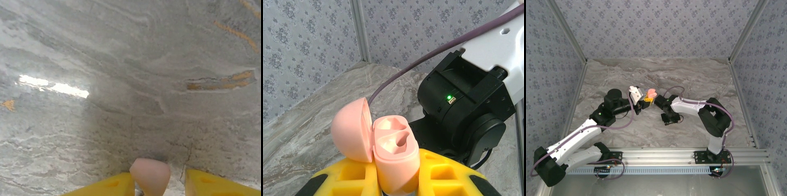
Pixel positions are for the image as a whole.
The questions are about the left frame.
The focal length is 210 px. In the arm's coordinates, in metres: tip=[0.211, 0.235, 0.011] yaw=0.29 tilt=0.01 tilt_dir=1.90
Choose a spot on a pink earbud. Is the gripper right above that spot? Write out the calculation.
Pink earbud: pixel (150, 179)
Where the gripper would land: (159, 181)
Error right in the image ≈ -0.003 m
Error up in the image ≈ 0.006 m
Image right, in the arm's axes = (cos(yaw), sin(yaw)) = (cos(0.29), sin(0.29)) = (0.958, 0.286)
Image up, in the arm's axes = (-sin(yaw), cos(yaw)) = (-0.286, 0.958)
Move = error right * image right + error up * image up = -0.003 * (0.958, 0.286) + 0.006 * (-0.286, 0.958) = (-0.005, 0.005) m
Target = tip + move = (0.211, 0.235) + (-0.005, 0.005) = (0.206, 0.240) m
Distance to move = sqrt((-0.005)^2 + 0.005^2) = 0.007 m
Lined up (within 0.02 m)? 0.007 < 0.02, so yes
